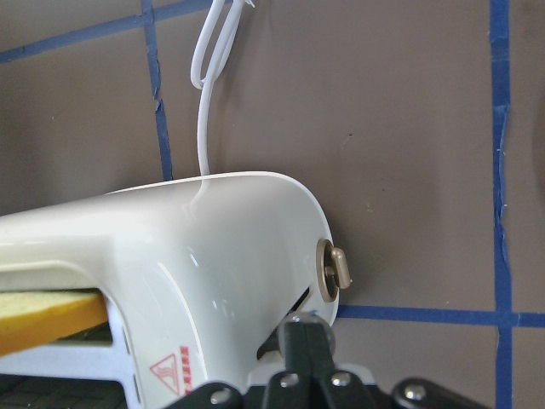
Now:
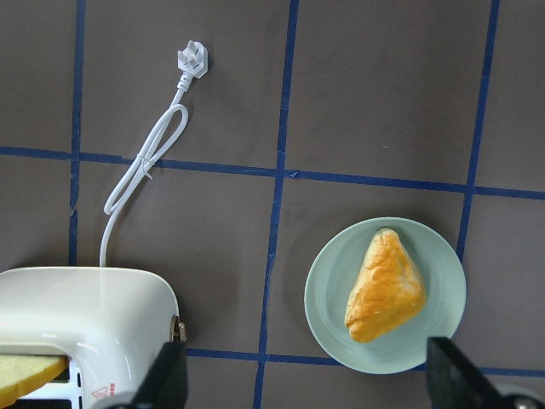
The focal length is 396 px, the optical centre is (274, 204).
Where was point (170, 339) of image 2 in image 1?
[319, 281]
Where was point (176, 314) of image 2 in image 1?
[326, 238]
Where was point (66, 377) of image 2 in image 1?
[107, 335]
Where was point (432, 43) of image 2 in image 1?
out of view
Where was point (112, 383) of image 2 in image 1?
[184, 347]
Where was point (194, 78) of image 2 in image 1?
out of view
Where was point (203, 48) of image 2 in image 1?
out of view
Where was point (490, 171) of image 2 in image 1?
out of view
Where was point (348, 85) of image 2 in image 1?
out of view
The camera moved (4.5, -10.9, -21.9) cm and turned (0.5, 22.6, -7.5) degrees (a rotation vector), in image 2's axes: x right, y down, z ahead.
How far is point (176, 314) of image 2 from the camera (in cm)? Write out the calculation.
Match in image 1: (326, 238)
Lens distortion: small
Without the rotation = (326, 238) rotated by (-0.5, -22.6, 7.5) degrees = (162, 239)
Parallax in y = 239 - 314 = -75 px
Pixels from centre = 239 - 204 = 35 px
Depth = (focal length * move down - pixels from centre * move ahead) / parallax = (396 * (-10.9) - 35 * (-21.9)) / (-75) = (-4316.4 - (-766.5)) / (-75) = -3549.9 / (-75) = 47.3 cm
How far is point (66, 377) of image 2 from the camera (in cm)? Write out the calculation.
Match in image 1: (107, 335)
Lens distortion: small
Without the rotation = (107, 335) rotated by (-0.5, -22.6, 7.5) degrees = (-154, 339)
Parallax in x = -154 - 66 = -220 px
Pixels from centre = -154 - 274 = -428 px
Depth = (focal length * move right - pixels from centre * move ahead) / parallax = (396 * 4.5 - (-428) * (-21.9)) / (-220) = (1782 - 9373.2) / (-220) = -7591.2 / (-220) = 34.5 cm
